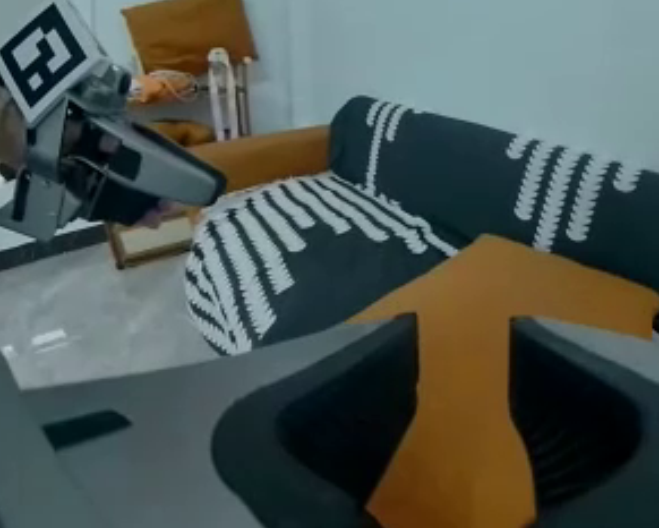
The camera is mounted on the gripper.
Give the depth of the cushion at pixel <488, 325> relative to the camera.
a. 74.3 cm
b. 46.5 cm
c. 29.1 cm
b.
From this vantage point, how far off is point <467, 433>?
a. 35.1 cm
b. 64.9 cm
a.
So is point <263, 50> further from the camera than 400 cm, would you say?
a. No
b. Yes
a.
Estimate depth: point <148, 236>.
a. 232.8 cm
b. 64.1 cm
c. 151.4 cm
d. 98.5 cm
c.
